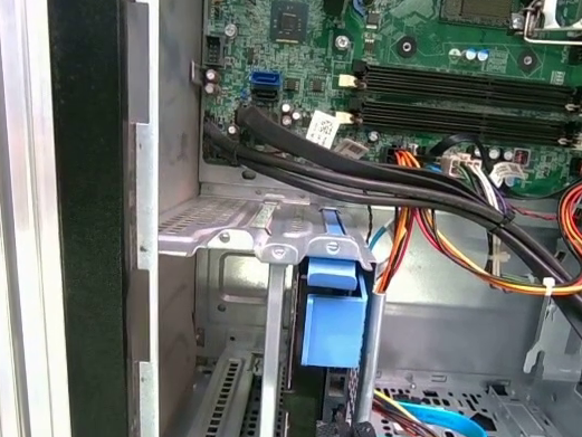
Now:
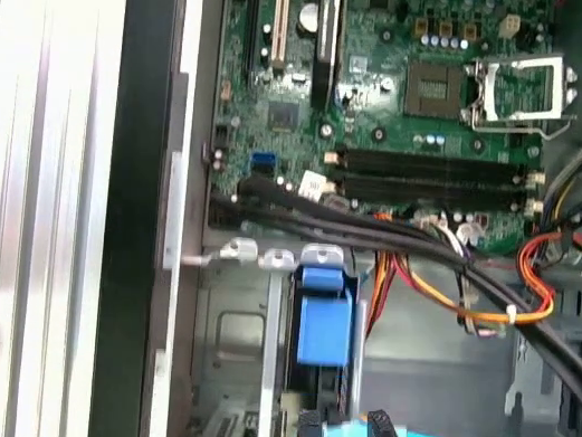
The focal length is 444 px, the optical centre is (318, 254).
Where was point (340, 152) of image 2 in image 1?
[358, 73]
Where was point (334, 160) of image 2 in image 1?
[351, 83]
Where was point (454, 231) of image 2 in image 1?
[488, 173]
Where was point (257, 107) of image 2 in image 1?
[256, 11]
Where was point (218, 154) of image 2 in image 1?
[210, 75]
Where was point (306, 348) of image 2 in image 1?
[312, 353]
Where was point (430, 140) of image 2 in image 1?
[470, 54]
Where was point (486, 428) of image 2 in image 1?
[499, 370]
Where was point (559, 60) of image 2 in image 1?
out of view
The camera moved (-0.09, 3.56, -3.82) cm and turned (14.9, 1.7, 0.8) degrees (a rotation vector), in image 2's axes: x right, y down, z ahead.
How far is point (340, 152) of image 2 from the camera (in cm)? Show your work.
In image 1: (358, 73)
Lens distortion: small
With the camera's turn undone = (358, 73) rotated by (-14.9, -1.7, -0.8) degrees = (341, 197)
Shift in y = 197 - 152 = 45 px
Pixels from centre = 197 - 254 = -57 px
Depth = (focal length * move down - pixels from centre * move ahead) / shift = (444 * 3.56 - (-57) * (-3.82)) / 45 = (1580.64 - 217.74) / 45 = 1362.9 / 45 = 30.3 cm
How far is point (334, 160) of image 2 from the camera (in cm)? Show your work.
In image 1: (351, 83)
Lens distortion: small
With the camera's turn undone = (351, 83) rotated by (-14.9, -1.7, -0.8) degrees = (335, 206)
Shift in y = 206 - 160 = 46 px
Pixels from centre = 206 - 254 = -48 px
Depth = (focal length * move down - pixels from centre * move ahead) / shift = (444 * 3.56 - (-48) * (-3.82)) / 46 = (1580.64 - 183.36) / 46 = 1397.28 / 46 = 30.4 cm
